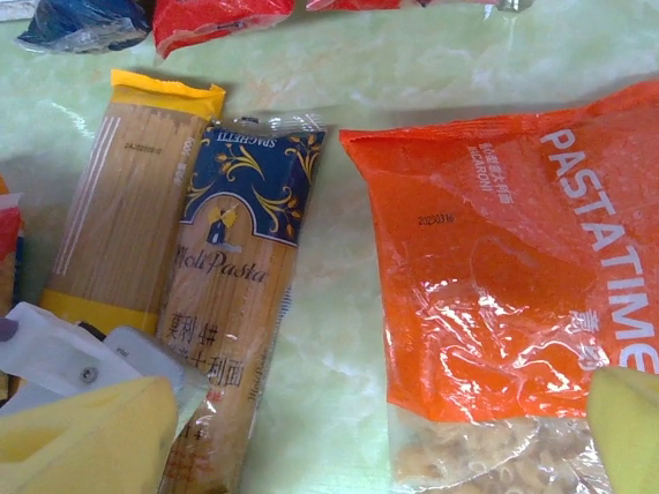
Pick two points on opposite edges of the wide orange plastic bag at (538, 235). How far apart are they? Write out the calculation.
Physical size: about 16.6 cm
Edge pixels: (518, 116), (575, 455)
Size in pixels = sqrt((575 - 518)^2 + (455 - 116)^2) = 344 px
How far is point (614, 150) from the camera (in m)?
0.216
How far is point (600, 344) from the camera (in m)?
0.180
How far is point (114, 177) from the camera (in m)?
0.287
